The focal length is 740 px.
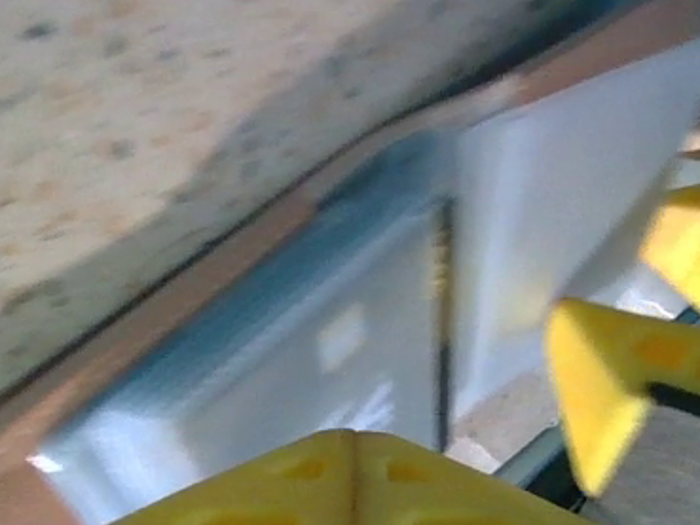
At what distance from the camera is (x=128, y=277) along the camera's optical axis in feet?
0.297

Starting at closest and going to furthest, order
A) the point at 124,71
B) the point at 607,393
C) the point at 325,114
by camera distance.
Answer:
1. the point at 124,71
2. the point at 325,114
3. the point at 607,393

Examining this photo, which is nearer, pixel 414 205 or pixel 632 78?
pixel 414 205

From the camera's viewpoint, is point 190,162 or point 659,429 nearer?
point 190,162

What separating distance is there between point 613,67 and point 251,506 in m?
0.097

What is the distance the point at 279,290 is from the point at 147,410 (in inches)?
0.88

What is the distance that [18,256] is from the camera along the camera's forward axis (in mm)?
77

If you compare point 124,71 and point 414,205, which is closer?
point 124,71

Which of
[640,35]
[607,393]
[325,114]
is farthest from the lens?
[607,393]

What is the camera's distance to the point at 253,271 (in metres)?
0.100

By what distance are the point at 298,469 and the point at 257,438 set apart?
0.065ft

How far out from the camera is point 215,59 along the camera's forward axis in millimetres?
82

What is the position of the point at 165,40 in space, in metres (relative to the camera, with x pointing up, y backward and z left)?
(0.023, -0.075, 0.019)

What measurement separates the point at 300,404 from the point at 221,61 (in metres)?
0.049

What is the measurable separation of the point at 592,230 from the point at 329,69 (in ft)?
0.283

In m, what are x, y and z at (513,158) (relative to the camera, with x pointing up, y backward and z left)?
(0.017, -0.118, -0.026)

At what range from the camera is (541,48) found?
14.0cm

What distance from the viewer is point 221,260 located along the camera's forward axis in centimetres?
9.8

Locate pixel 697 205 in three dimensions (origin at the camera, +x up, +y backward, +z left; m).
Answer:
(0.015, -0.194, -0.092)

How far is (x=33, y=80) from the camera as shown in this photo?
6.7 centimetres

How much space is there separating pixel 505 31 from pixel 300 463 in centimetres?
8.3

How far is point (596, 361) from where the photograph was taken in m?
0.158

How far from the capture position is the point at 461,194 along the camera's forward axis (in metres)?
0.117
